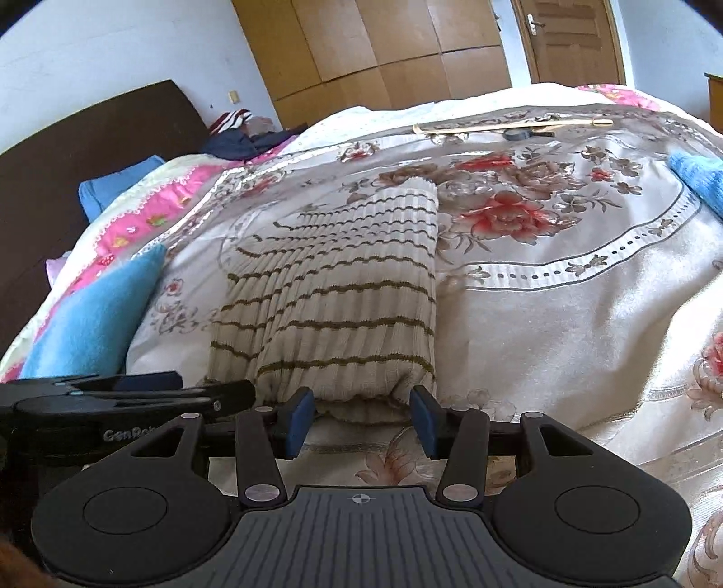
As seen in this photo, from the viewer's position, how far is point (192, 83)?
137.3 cm

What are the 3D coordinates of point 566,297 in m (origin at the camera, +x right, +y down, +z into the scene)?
(0.155, -0.011, 0.222)

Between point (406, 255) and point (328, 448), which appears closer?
point (328, 448)

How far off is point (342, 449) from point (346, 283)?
0.10 meters

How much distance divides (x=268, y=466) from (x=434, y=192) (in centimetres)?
34.2

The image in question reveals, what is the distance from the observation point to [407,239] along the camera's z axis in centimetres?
26.1

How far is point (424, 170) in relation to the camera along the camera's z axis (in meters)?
0.50

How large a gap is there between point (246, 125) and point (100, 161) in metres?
0.88

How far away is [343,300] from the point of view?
21.3 centimetres

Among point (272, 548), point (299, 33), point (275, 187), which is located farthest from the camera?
point (299, 33)

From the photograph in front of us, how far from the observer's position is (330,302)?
0.21m

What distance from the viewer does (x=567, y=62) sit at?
1.73 m

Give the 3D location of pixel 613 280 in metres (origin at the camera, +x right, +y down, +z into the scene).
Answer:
(0.201, -0.025, 0.213)

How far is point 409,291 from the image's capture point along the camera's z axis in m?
0.21

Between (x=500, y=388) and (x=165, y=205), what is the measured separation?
97.7 centimetres

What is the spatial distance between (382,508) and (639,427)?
0.16 m

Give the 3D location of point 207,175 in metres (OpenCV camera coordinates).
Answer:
(-0.499, -0.443, 0.954)

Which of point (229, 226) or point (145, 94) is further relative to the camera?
point (145, 94)

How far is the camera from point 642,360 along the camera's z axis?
0.15 m

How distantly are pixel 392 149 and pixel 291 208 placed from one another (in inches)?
11.61

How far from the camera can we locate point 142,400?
11.6 cm

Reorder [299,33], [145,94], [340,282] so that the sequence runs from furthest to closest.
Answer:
1. [299,33]
2. [145,94]
3. [340,282]

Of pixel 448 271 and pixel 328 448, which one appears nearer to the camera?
pixel 328 448
